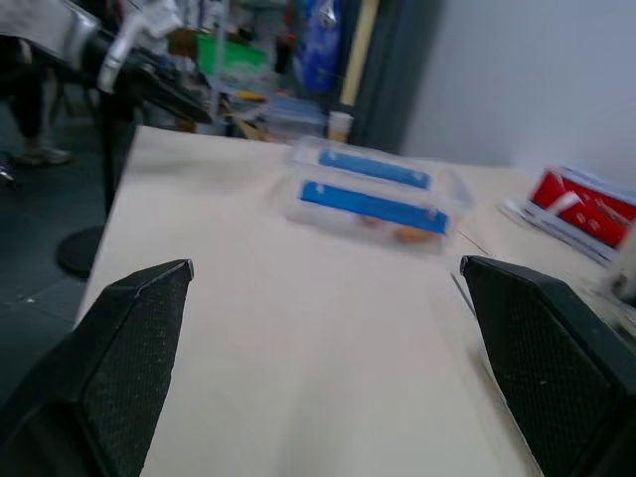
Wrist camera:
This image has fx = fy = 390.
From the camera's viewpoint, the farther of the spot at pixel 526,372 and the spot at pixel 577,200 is the spot at pixel 577,200.
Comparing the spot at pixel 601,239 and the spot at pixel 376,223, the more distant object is the spot at pixel 601,239.
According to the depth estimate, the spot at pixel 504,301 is 8.2 cm from the camera.
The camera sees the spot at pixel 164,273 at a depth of 8.5 cm.
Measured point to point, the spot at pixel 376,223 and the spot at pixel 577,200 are 31.9 cm apart.
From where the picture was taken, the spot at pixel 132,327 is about 6.8 cm away.
